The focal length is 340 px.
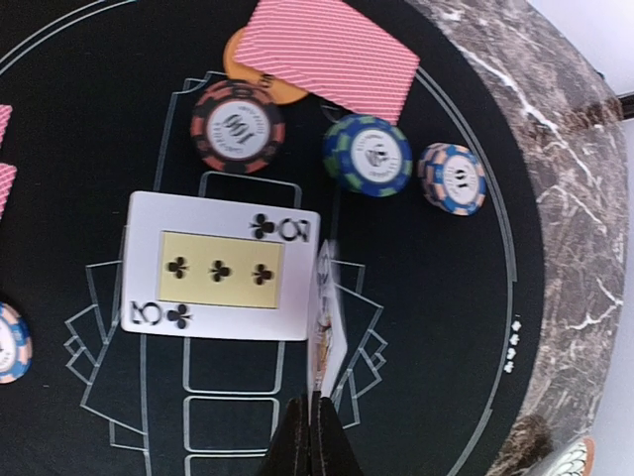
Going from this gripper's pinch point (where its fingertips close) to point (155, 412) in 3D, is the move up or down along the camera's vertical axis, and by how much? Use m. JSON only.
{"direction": "down", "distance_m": 0.031}

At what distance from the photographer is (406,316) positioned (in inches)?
7.17

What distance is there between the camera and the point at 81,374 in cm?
12.6

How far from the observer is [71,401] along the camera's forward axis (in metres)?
0.12

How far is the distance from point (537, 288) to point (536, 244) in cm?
3.5

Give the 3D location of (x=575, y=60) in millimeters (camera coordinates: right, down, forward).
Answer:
(314, -209, 275)

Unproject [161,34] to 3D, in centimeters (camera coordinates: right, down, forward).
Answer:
(-7.3, -10.2, 13.7)

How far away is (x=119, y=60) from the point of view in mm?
131

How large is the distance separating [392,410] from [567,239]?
8.75 inches

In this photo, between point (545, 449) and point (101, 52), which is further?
point (545, 449)

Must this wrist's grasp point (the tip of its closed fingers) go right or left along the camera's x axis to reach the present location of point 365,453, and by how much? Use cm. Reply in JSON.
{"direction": "right", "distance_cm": 3.4}

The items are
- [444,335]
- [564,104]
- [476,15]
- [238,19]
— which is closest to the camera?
[238,19]

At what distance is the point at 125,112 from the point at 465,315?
223 millimetres

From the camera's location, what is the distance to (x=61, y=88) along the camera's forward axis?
0.399 ft

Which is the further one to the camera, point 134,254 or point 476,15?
point 476,15

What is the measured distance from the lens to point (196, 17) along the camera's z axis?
142mm

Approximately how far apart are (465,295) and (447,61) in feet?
0.51

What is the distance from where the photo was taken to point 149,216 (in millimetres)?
138

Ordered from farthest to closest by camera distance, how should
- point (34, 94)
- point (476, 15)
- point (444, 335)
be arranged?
point (476, 15) > point (444, 335) > point (34, 94)

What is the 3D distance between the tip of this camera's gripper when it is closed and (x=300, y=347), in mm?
68

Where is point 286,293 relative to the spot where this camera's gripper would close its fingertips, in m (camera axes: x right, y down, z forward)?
(-0.010, -0.026, 0.066)

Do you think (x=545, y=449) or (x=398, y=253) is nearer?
(x=398, y=253)

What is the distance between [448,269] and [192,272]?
0.14m

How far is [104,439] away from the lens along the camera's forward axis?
12.8 centimetres

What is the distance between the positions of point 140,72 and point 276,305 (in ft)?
0.43

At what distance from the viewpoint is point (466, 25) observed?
0.680ft

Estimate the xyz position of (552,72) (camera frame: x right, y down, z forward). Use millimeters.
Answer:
(244, -165, 250)
